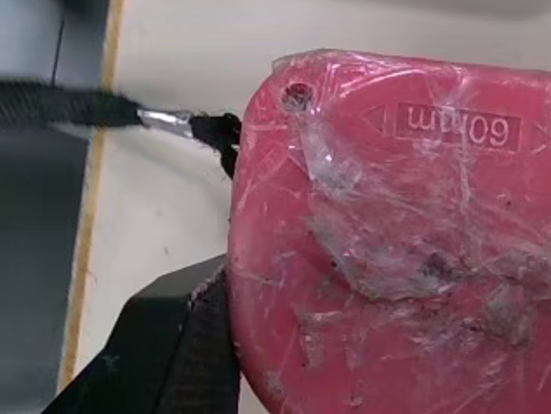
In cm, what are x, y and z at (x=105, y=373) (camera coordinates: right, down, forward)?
(-1.7, 1.6, 7.0)

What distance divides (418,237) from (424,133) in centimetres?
1.3

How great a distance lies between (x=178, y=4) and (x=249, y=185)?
39 mm

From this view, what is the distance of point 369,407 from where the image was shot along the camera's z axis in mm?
86

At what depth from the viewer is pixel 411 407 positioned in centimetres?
8.5

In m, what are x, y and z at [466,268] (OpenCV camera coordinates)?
(0.024, 0.008, 0.085)

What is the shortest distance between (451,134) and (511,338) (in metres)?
0.027

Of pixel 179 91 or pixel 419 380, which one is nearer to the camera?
pixel 419 380

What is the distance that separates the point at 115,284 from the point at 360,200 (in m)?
0.041

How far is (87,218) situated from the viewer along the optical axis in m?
0.109

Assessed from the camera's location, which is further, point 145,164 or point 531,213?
point 145,164

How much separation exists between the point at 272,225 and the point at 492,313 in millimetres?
30

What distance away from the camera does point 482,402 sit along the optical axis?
84 millimetres

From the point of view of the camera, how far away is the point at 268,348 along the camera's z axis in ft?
0.290

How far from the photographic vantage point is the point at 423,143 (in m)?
0.087

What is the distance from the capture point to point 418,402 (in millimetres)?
85

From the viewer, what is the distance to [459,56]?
0.108 m

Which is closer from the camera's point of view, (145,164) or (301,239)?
(301,239)

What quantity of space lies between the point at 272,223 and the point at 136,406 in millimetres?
31

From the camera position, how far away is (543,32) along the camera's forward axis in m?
0.108

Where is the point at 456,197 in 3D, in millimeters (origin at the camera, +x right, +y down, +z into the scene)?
(23, -1, 86)
